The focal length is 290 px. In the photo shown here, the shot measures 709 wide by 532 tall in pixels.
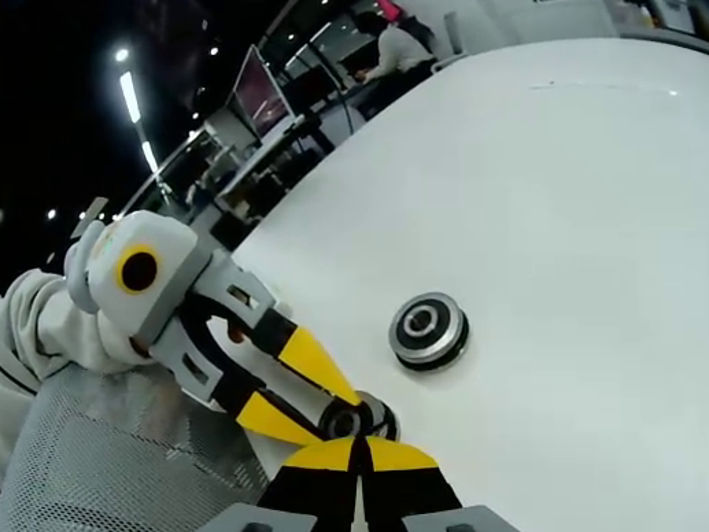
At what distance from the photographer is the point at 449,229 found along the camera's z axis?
0.217 m

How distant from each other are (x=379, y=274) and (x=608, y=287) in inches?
6.52

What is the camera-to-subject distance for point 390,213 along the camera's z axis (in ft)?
0.943

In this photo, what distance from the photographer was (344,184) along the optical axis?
0.433 m

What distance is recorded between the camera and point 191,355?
146mm

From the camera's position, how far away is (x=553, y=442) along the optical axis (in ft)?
0.269

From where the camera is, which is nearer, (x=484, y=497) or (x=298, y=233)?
(x=484, y=497)

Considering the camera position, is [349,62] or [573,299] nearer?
[573,299]

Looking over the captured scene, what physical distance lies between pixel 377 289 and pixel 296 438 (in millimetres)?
126

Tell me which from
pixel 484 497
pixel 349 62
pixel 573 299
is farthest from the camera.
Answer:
pixel 349 62

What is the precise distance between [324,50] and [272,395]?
15.275ft

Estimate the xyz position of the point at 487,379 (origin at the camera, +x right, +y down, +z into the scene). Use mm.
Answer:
(65, 54, 122)

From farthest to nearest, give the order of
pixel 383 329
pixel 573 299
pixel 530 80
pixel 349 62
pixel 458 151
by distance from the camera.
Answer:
pixel 349 62 > pixel 530 80 > pixel 458 151 > pixel 383 329 > pixel 573 299

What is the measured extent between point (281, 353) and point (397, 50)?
2224mm

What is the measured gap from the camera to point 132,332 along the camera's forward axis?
13.3cm

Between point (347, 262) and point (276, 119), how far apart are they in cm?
61.7

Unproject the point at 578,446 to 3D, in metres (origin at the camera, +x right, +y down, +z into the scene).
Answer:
(0.091, 0.070, 0.073)

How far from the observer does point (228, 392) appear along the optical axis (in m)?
0.132

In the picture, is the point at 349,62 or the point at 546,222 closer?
the point at 546,222

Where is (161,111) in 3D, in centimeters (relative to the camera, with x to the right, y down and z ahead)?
(-290.2, -242.0, 320.5)

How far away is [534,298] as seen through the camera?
135 millimetres

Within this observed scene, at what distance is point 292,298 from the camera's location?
11.25 inches

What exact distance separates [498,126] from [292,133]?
0.511m
